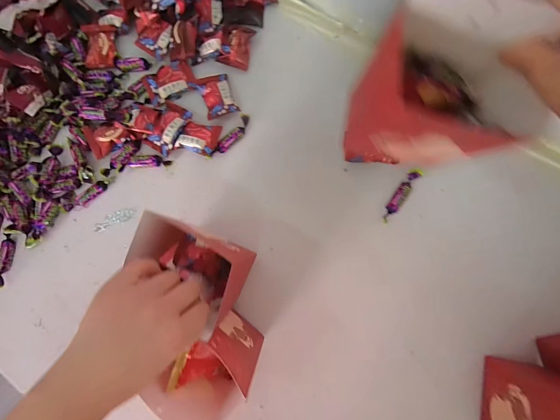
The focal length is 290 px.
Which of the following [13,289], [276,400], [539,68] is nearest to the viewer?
[539,68]

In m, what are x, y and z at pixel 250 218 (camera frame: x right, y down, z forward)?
(-0.044, 0.012, 0.424)

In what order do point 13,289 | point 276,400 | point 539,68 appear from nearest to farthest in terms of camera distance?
point 539,68
point 276,400
point 13,289

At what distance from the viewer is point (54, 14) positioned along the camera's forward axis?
1.386ft

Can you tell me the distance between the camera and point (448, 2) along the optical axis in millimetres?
191

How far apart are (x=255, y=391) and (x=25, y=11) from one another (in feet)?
2.038

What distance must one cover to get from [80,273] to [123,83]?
29.1cm

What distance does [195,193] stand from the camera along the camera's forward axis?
16.43 inches

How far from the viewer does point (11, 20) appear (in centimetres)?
40.7

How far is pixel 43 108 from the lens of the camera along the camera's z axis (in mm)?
429

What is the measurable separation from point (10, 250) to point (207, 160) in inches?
12.31

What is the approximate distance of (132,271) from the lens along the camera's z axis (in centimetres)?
23.2

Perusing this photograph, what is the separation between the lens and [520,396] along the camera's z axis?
29.3 centimetres

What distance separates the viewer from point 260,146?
0.426m

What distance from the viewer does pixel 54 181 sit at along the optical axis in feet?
1.361

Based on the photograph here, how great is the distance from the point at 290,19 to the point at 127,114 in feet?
0.951

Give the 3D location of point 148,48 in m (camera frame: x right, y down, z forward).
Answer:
(-0.200, -0.246, 0.437)

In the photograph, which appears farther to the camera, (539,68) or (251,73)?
(251,73)

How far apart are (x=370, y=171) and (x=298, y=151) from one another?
11.3cm

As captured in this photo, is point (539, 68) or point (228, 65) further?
point (228, 65)

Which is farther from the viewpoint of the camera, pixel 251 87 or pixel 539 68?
pixel 251 87

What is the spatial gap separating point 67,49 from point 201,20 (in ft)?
0.700

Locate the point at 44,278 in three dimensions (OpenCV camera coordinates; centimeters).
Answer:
(-33.8, 9.8, 41.1)
